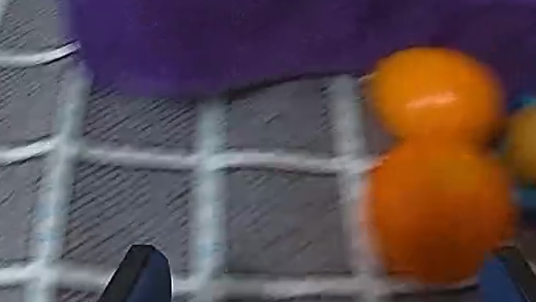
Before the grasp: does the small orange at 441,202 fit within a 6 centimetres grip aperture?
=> Yes.
